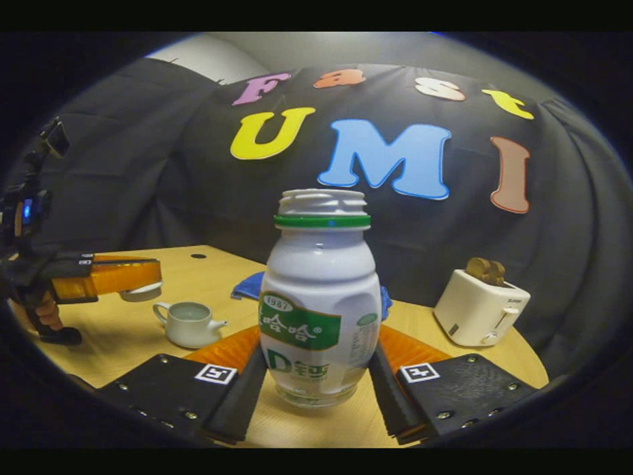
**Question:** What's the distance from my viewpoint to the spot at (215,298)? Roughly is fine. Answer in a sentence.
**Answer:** The scene depth at the spot at (215,298) is 39 cm.

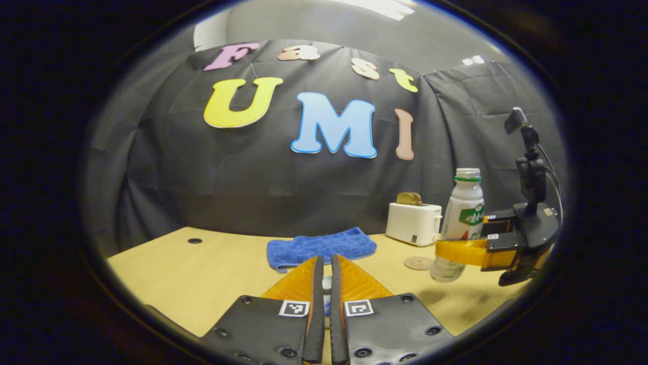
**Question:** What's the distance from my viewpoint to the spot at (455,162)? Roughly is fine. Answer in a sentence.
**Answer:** The scene depth at the spot at (455,162) is 74 cm.

